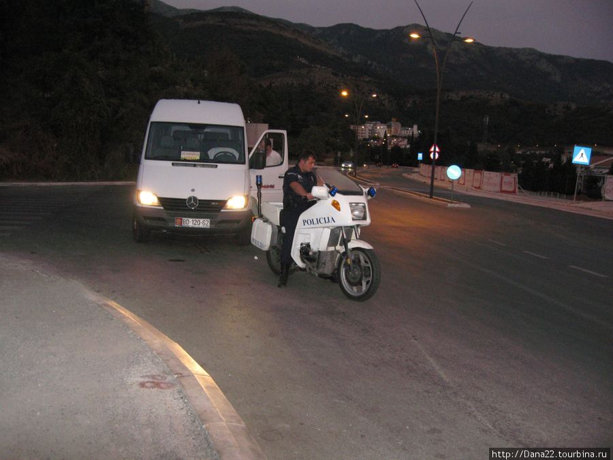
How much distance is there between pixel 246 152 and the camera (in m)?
10.8

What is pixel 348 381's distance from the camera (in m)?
4.78

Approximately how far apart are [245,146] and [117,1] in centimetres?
3150

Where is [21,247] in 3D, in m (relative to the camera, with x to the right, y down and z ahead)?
(-4.85, 0.30, 9.86)

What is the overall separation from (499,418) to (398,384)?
33.6 inches

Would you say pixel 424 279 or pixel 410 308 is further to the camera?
pixel 424 279

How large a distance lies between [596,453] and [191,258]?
6.99 meters

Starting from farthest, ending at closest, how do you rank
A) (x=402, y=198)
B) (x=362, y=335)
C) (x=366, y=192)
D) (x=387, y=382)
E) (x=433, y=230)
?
(x=402, y=198)
(x=433, y=230)
(x=366, y=192)
(x=362, y=335)
(x=387, y=382)

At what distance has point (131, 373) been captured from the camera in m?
4.24

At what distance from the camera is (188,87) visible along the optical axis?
41375 millimetres

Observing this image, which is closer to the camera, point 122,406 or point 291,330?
point 122,406

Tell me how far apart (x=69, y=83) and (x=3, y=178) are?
27.6ft

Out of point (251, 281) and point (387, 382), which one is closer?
point (387, 382)

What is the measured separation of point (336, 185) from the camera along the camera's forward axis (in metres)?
7.29

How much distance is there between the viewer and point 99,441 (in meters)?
3.32

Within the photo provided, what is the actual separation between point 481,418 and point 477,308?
3.40 m

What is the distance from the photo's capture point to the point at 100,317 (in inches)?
217

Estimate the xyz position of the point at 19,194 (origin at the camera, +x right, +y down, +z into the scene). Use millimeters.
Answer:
(-10093, -1245, 20391)

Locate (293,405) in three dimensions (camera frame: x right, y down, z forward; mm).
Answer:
(-98, 1296, 4277)

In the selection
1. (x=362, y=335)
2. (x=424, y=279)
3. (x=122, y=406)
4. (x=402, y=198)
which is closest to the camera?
(x=122, y=406)

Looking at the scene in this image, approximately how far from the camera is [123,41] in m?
38.2

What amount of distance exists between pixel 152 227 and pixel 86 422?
21.5 ft

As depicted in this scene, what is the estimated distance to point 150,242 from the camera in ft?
35.2
